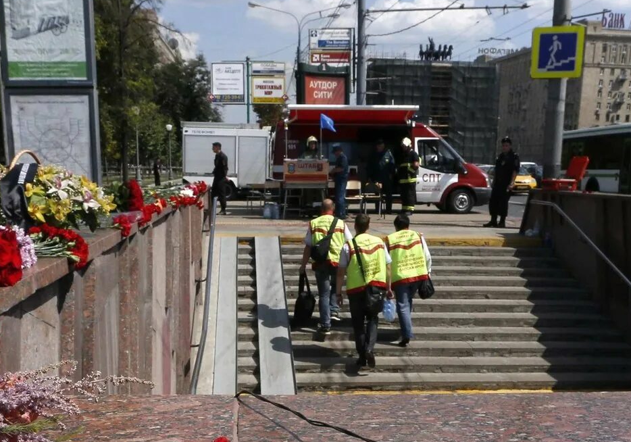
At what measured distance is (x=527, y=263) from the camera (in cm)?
1554

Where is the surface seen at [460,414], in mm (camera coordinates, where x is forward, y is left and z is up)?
(3316, -542, -727)

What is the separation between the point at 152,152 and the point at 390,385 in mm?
55415

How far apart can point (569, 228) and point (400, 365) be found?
194 inches

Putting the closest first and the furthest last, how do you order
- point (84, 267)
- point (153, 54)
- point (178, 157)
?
1. point (84, 267)
2. point (153, 54)
3. point (178, 157)

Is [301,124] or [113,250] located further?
[301,124]

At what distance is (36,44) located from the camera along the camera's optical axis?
1004 cm

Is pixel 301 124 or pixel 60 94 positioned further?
pixel 301 124

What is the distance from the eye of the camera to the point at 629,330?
13130mm

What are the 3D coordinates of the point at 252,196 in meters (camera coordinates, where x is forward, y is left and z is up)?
(35.37, 2.33, 0.89)

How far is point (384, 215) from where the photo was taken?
22228 mm

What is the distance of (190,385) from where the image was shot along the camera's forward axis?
1225 centimetres

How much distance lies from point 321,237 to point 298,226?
294 inches

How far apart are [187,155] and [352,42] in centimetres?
1264

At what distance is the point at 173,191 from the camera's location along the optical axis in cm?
1472

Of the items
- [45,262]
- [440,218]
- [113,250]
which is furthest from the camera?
[440,218]

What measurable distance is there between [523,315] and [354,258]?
3.76 meters

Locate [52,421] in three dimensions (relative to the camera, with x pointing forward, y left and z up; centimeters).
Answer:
(222, 62, -48)

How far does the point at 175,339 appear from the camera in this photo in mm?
11871

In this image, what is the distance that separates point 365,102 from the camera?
35.1 m

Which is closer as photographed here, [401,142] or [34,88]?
[34,88]

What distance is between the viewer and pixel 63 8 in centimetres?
996

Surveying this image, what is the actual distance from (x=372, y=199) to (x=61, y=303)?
67.7 feet
